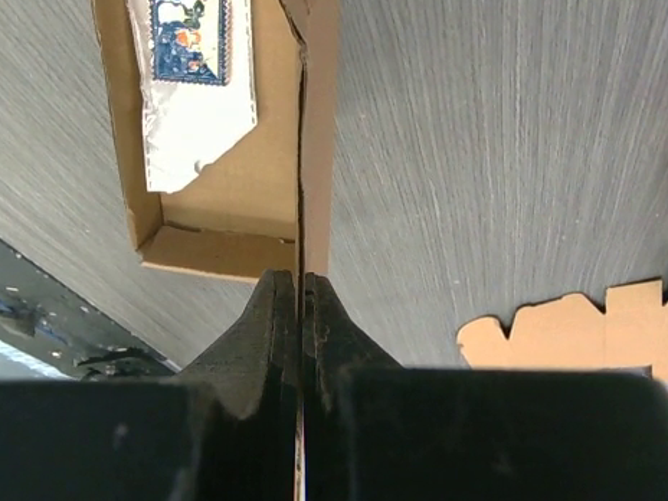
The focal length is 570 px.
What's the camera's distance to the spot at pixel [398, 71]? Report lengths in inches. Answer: 10.7 inches
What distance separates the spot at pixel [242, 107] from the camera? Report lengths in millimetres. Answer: 218 millimetres
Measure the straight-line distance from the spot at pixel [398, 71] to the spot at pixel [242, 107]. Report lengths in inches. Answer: 3.6 inches
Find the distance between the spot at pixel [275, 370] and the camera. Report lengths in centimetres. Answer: 8.3 centimetres
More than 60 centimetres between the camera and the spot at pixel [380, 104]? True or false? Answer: false
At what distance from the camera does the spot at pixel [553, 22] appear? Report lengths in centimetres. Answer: 25.5 centimetres
